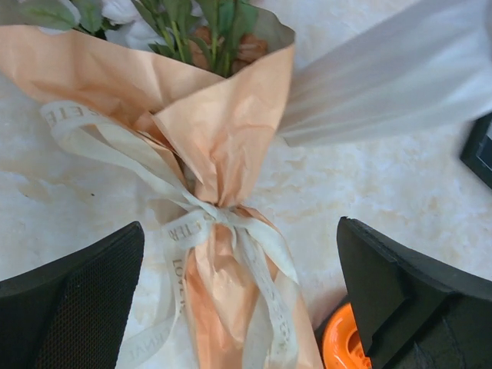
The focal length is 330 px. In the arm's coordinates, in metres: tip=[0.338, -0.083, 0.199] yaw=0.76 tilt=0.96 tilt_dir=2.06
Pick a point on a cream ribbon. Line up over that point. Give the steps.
Cream ribbon: pixel (127, 151)
Spot straight below the gripper: (191, 215)
Gap right in the picture ≈ -0.047 m
Gap up in the picture ≈ 0.048 m
Picture right, in the arm's axes = (cos(yaw), sin(yaw)) = (cos(0.76), sin(0.76)) = (0.725, 0.689)
Picture up, in the arm's axes = (-sin(yaw), cos(yaw)) = (-0.689, 0.725)
Move = gap right × picture right + gap up × picture up = -0.047 × (0.725, 0.689) + 0.048 × (-0.689, 0.725) = (-0.067, 0.002) m
Goal = tip + move = (0.338, -0.083) + (-0.067, 0.002) = (0.271, -0.081) m
Distance to move = √((-0.067)² + 0.002²) = 0.067 m
Lined up to begin with (within 0.02 m)? 0.067 ≥ 0.02, so no
